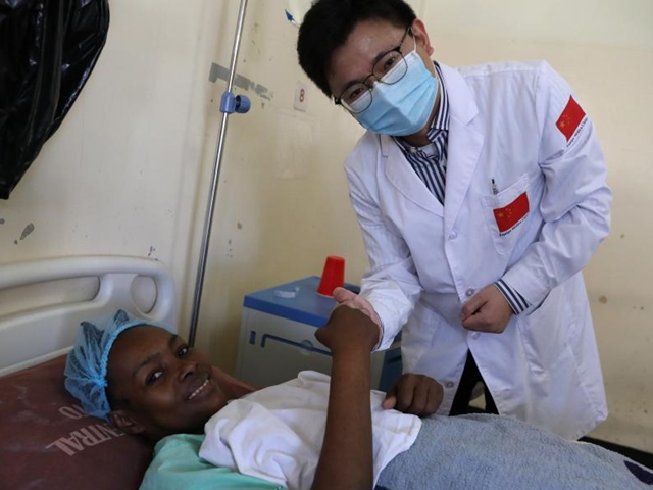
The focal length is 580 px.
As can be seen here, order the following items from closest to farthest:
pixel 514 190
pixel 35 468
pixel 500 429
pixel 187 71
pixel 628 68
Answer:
pixel 35 468
pixel 500 429
pixel 514 190
pixel 187 71
pixel 628 68

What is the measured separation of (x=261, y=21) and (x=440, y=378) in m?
1.37

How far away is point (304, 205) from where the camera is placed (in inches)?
107

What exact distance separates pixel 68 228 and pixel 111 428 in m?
0.50

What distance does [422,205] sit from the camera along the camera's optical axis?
1438 mm

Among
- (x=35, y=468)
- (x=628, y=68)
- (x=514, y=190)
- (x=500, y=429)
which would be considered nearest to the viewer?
(x=35, y=468)

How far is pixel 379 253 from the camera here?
154 cm

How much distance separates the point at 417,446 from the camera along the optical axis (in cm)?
107

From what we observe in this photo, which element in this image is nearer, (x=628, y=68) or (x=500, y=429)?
(x=500, y=429)

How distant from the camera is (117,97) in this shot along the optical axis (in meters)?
1.46

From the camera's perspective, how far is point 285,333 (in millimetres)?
1867

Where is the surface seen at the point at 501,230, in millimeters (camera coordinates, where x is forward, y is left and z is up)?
(1407, -426, 36)

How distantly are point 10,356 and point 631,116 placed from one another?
8.85 ft

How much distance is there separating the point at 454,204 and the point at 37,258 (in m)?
0.99

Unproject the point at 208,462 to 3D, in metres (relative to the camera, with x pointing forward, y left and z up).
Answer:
(1.06, 0.22, -0.40)

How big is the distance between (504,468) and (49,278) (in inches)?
39.6

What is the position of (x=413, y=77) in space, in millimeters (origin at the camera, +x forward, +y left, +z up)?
(1278, -193, 372)

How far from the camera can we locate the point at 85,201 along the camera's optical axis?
1429mm

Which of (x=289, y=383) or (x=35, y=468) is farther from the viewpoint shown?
(x=289, y=383)

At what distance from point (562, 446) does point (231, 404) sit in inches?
25.3

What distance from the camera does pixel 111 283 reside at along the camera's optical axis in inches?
58.3

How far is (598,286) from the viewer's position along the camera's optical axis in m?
2.78

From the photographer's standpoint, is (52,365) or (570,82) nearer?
(52,365)
